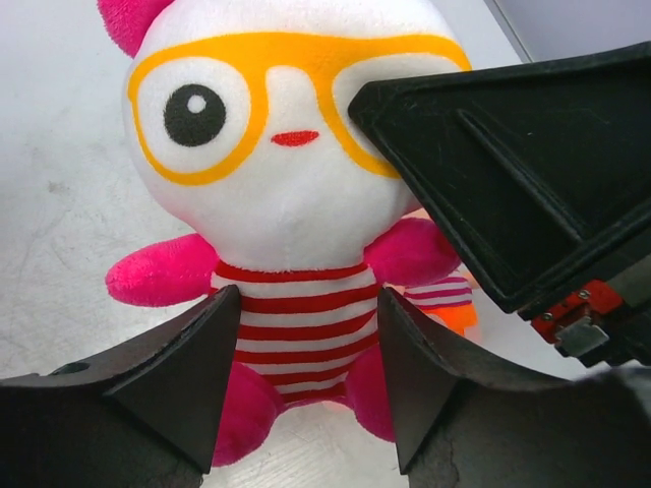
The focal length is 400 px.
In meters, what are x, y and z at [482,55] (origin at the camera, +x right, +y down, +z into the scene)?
(0.224, -0.272, 0.558)

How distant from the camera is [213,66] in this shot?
12.0 centimetres

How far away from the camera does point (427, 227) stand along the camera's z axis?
0.468 feet

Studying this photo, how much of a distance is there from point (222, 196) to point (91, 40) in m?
0.447

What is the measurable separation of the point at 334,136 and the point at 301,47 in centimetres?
2.8

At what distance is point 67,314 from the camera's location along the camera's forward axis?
0.365m

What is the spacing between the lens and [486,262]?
10.4 centimetres

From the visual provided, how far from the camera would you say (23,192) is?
387 millimetres

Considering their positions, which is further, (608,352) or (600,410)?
(608,352)

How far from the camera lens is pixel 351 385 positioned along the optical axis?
0.159 m

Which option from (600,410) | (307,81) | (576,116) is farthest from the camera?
(307,81)

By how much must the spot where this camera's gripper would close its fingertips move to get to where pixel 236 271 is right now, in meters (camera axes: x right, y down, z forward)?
(-0.028, -0.008, 0.001)

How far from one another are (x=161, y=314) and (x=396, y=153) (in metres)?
0.328

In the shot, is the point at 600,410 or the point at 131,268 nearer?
the point at 600,410

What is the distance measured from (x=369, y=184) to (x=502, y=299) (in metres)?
0.056

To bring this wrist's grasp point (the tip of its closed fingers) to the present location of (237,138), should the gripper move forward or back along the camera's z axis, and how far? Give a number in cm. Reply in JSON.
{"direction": "back", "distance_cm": 2.6}

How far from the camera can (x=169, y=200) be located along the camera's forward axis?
0.143m

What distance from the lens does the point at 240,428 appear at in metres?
0.150

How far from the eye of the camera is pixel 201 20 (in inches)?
4.77

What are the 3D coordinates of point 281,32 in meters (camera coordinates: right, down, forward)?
(-0.012, -0.062, 0.114)

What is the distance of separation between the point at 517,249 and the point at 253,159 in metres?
0.081

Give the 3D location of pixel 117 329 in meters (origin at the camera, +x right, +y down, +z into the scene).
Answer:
(-0.191, 0.076, 0.369)

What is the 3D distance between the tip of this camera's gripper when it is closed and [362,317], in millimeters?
22

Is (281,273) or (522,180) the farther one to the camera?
(281,273)

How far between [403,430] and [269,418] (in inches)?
2.92

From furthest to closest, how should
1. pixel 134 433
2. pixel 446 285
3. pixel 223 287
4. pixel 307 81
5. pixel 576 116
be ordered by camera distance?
1. pixel 446 285
2. pixel 223 287
3. pixel 307 81
4. pixel 576 116
5. pixel 134 433

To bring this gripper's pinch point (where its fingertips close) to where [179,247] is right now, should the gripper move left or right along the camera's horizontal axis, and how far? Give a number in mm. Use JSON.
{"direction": "left", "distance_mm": 51}
